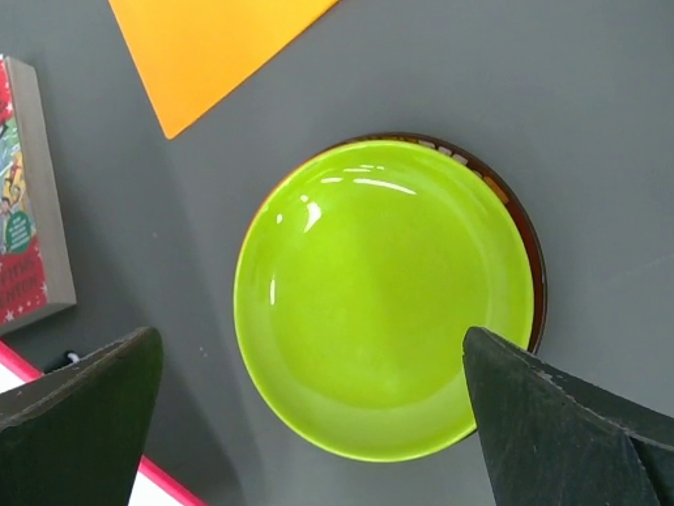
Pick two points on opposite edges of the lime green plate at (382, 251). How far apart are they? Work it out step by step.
Physical size ≈ 14.8 cm
Edge pixels: (297, 431), (462, 166)
Size in pixels = √((462 - 297)² + (431 - 166)²) = 312 px
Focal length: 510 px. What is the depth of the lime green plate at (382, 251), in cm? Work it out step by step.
Depth = focal length × physical size / size in pixels = 510 × 14.8 / 312 = 24.2 cm
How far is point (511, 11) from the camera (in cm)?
24.9
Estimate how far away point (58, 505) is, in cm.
9.0
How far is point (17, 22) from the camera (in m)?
0.41
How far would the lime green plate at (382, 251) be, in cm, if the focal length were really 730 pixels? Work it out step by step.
Depth = focal length × physical size / size in pixels = 730 × 14.8 / 312 = 34.6 cm
